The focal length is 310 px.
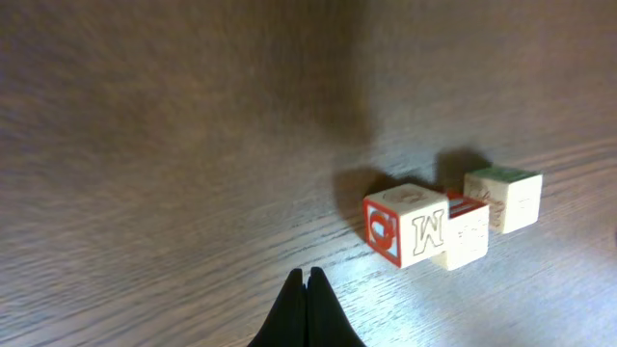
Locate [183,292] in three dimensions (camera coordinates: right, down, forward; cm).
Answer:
(-5.6, 5.3, 13.9)

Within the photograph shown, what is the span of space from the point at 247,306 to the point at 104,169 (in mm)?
90

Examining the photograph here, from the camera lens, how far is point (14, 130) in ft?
0.341

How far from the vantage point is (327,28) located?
0.141 metres

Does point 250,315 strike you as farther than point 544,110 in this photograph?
No

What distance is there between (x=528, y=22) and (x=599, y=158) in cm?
15.0

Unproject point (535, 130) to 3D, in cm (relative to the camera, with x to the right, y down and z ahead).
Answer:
(15.9, -3.1, 21.8)

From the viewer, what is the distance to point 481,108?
0.628ft

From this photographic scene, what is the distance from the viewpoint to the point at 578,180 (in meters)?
0.255

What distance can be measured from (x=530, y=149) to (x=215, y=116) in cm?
21.6

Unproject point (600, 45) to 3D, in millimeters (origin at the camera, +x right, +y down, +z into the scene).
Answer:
(214, -95, 229)

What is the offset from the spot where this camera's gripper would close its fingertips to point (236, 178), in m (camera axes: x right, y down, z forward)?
(-0.031, -0.032, 0.043)

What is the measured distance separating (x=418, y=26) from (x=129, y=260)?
6.89 inches

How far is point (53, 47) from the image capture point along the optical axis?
104 millimetres

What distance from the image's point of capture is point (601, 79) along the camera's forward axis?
23.8cm

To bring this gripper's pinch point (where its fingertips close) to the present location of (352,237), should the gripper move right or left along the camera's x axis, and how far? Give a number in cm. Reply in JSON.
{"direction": "right", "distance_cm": 2.4}

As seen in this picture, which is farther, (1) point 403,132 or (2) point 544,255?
(2) point 544,255

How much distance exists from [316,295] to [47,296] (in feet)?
0.363

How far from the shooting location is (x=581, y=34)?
218 mm

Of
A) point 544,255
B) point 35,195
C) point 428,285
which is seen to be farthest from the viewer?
point 544,255

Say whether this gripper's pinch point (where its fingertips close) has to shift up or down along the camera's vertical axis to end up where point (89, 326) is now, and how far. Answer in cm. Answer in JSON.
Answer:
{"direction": "down", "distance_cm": 2.8}

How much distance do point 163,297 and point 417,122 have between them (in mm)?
153

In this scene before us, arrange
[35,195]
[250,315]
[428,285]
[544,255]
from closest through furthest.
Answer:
1. [35,195]
2. [250,315]
3. [428,285]
4. [544,255]

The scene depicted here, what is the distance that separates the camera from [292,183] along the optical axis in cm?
15.0

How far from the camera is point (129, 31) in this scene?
0.111 m

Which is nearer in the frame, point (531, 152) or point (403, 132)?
point (403, 132)

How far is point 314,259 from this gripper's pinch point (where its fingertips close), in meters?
0.069
